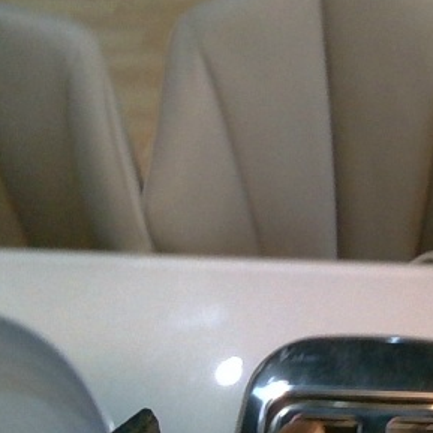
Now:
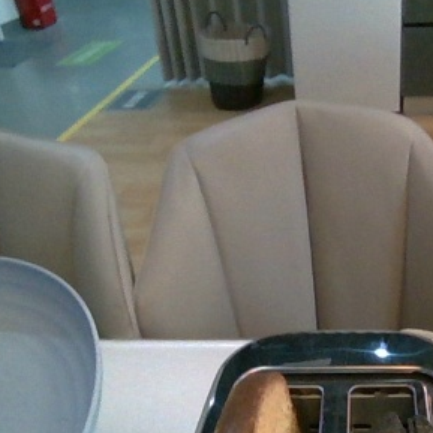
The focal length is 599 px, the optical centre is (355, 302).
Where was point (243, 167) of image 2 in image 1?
[257, 48]
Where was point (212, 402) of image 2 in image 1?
[242, 432]
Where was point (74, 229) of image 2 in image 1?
[71, 125]
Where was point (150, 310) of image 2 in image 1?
[162, 219]
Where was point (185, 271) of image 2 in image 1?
[196, 173]
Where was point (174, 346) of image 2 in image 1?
[190, 264]
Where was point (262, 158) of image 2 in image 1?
[279, 37]
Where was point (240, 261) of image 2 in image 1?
[255, 157]
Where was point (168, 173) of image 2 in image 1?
[171, 55]
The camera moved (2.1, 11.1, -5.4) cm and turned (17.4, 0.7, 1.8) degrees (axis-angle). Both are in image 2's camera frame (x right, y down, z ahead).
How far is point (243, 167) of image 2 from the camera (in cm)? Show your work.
In image 1: (257, 48)
Lens distortion: small
Without the rotation = (257, 48) rotated by (-17.4, -0.7, -1.8) degrees = (252, 246)
Parallax in y = 246 − 167 = 79 px
Pixels from centre = 246 − 302 = -56 px
Depth = (focal length × move down − pixels from centre × move ahead) / parallax = (599 × 11.1 − (-56) × (-5.4)) / 79 = (6648.9 − 302.4) / 79 = 6346.5 / 79 = 80.3 cm
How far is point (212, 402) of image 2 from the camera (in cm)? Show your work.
In image 1: (242, 432)
Lens distortion: small
Without the rotation = (242, 432) rotated by (-17.4, -0.7, -1.8) degrees = (227, 648)
Parallax in y = 648 − 402 = 246 px
Pixels from centre = 648 − 302 = 346 px
Depth = (focal length × move down − pixels from centre × move ahead) / parallax = (599 × 11.1 − 346 × (-5.4)) / 246 = (6648.9 − (-1868.4)) / 246 = 8517.3 / 246 = 34.6 cm
